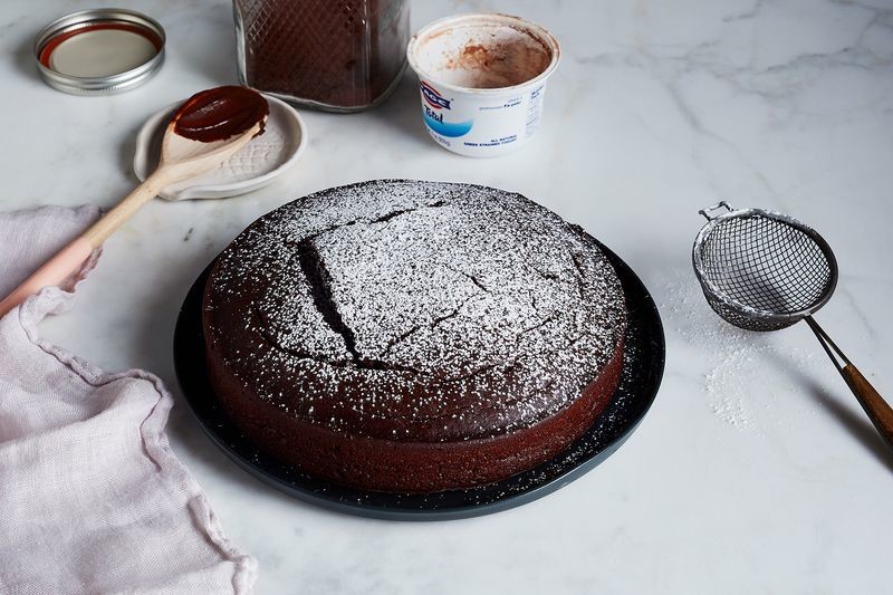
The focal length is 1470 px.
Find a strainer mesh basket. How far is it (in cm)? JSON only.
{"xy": [762, 269], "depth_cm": 85.0}
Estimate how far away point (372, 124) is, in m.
0.962
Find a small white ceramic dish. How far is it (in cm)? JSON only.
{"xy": [236, 166], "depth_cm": 91.7}
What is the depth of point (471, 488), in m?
0.733
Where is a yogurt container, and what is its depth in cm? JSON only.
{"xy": [482, 80], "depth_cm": 96.1}
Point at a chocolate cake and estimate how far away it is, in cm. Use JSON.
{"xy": [414, 335], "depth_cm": 74.1}
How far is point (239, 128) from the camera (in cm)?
91.4
